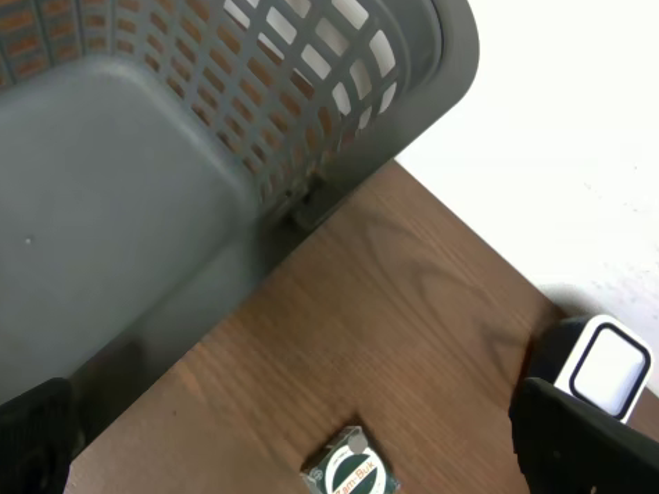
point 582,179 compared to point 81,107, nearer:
point 81,107
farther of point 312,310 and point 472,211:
point 472,211
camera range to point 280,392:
41.3 centimeters
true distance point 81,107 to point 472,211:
43.9 centimeters
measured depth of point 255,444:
38.9 centimeters
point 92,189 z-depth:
35.6 centimeters
